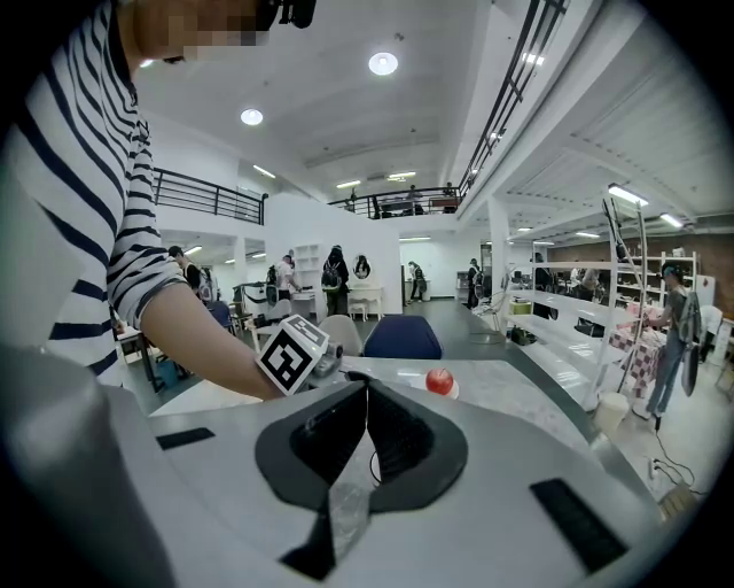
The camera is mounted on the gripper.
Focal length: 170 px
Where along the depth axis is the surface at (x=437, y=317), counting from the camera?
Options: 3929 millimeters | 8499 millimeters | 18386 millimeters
3929 millimeters
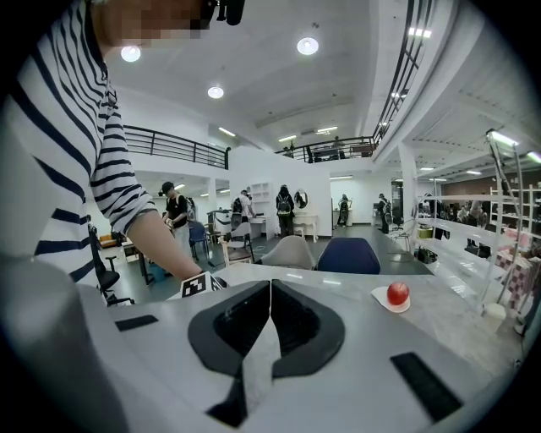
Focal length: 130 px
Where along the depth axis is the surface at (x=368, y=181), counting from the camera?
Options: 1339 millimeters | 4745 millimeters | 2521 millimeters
4745 millimeters
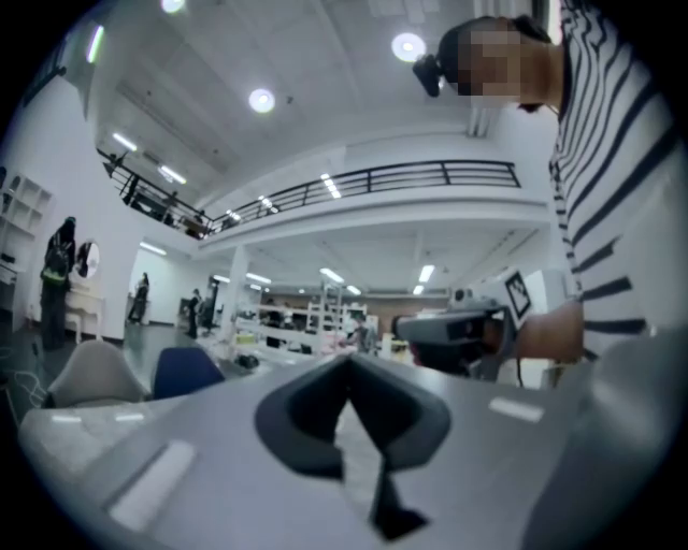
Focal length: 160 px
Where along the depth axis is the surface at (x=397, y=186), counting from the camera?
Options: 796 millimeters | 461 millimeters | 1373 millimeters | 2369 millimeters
2369 millimeters
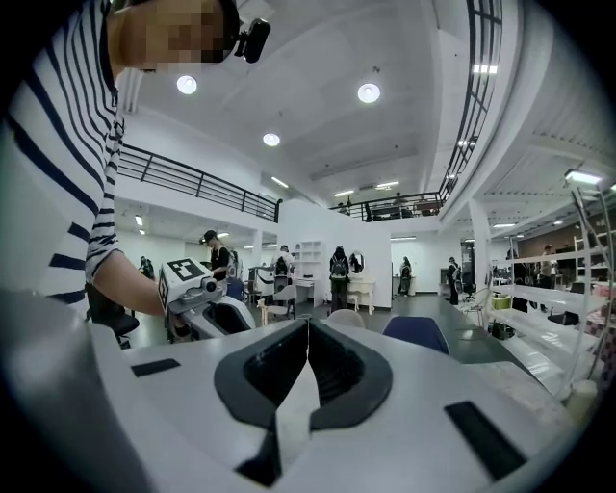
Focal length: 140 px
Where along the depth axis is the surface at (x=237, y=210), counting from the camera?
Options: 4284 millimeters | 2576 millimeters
4284 millimeters
